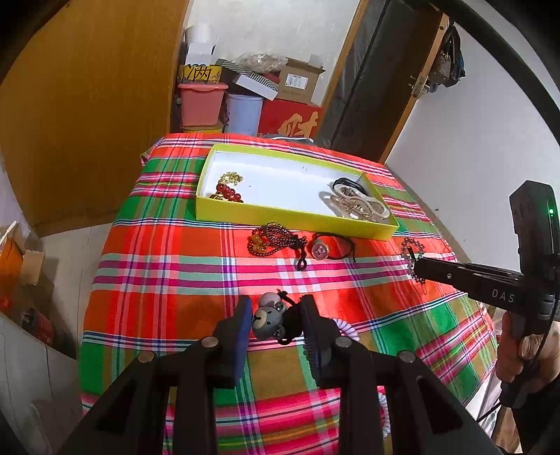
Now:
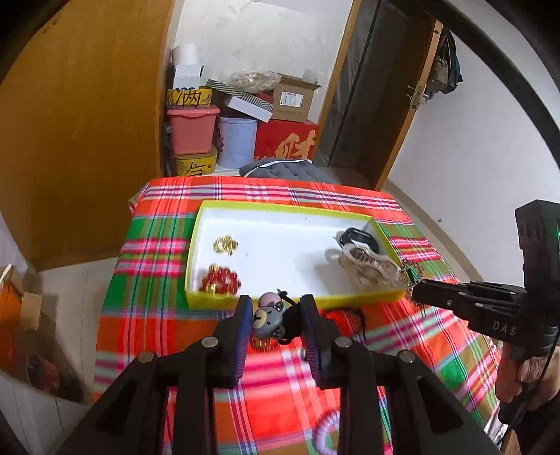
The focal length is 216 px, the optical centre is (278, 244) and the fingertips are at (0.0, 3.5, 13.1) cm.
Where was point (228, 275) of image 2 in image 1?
[233, 194]
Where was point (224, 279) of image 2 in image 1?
[230, 195]
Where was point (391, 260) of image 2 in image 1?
[378, 202]
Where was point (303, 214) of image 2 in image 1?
[300, 162]
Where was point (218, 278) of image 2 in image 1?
[225, 192]
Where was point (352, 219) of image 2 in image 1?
[345, 172]
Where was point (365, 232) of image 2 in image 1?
[357, 184]
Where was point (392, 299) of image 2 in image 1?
[380, 235]
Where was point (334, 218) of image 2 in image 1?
[328, 169]
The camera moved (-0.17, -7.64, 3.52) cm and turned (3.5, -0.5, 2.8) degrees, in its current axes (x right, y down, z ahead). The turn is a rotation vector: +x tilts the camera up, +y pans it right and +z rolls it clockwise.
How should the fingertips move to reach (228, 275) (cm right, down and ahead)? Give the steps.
In image 1: (233, 194)
Lens distortion: small
Without the rotation = (233, 194) rotated by (-3.5, 0.5, -2.8) degrees = (233, 210)
Parallax in y = 210 - 275 = -65 px
Pixels from centre = 210 - 244 = -34 px
Depth = (focal length * move down - pixels from centre * move ahead) / parallax = (216 * (-7.64) - (-34) * 3.52) / (-65) = (-1650.24 - (-119.68)) / (-65) = -1530.56 / (-65) = 23.5 cm
Right of the camera = (x - centre x) * depth / focal length = (228 - 278) * 23.5 / 216 = -5.4 cm
Down from the camera = (y - centre y) * depth / focal length = (275 - 244) * 23.5 / 216 = 3.4 cm
From the fingertips = (right, down, depth) - fingertips = (-5.4, 3.4, 23.5) - (0.0, 3.5, 13.1) = (-5.4, -0.1, 10.4) cm
Between the fingers? no
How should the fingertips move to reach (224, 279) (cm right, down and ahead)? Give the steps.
In image 1: (230, 195)
Lens distortion: small
Without the rotation = (230, 195) rotated by (-3.5, 0.5, -2.8) degrees = (231, 211)
Parallax in y = 211 - 279 = -68 px
Pixels from centre = 211 - 244 = -33 px
Depth = (focal length * move down - pixels from centre * move ahead) / parallax = (216 * (-7.64) - (-33) * 3.52) / (-68) = (-1650.24 - (-116.16)) / (-68) = -1534.08 / (-68) = 22.6 cm
Right of the camera ~ -5.7 cm
Down from the camera ~ 3.8 cm
From the fingertips = (right, down, depth) - fingertips = (-5.7, 3.8, 22.6) - (0.0, 3.5, 13.1) = (-5.7, 0.3, 9.5) cm
Between the fingers? no
